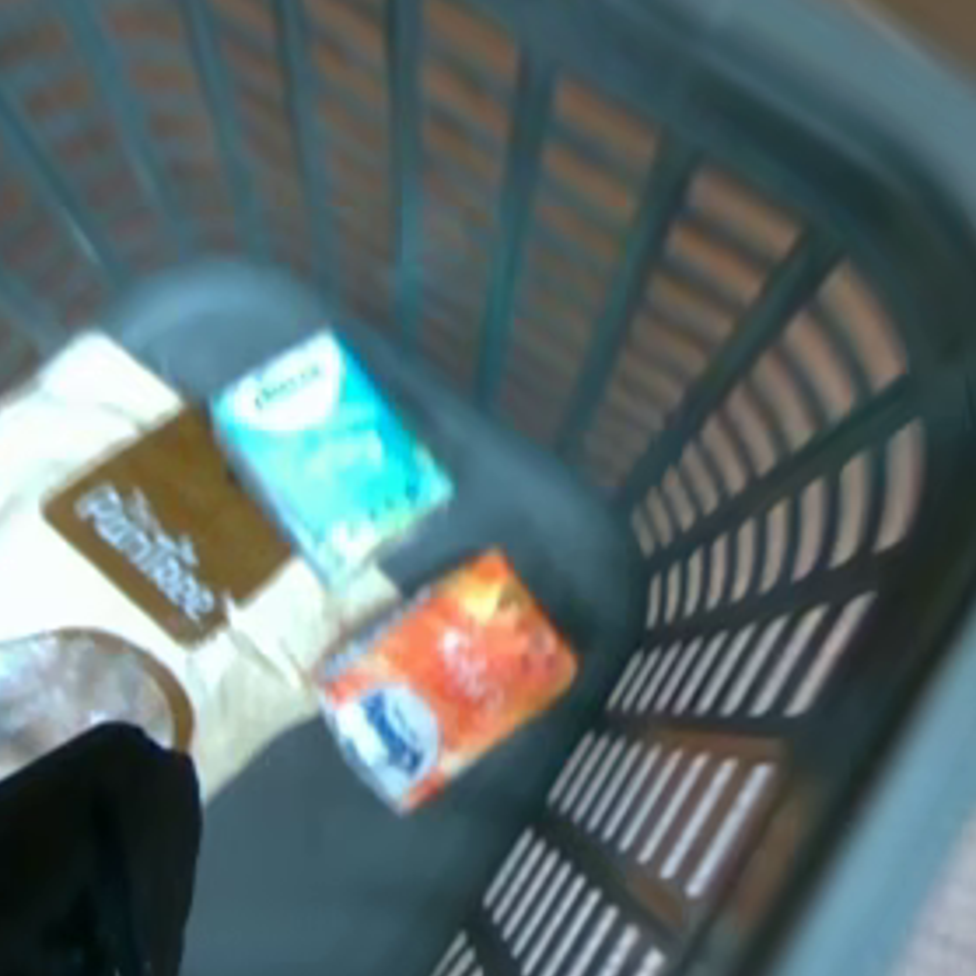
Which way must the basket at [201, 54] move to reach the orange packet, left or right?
right

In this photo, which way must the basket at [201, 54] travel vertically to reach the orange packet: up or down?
down

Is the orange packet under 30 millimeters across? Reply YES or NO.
NO.

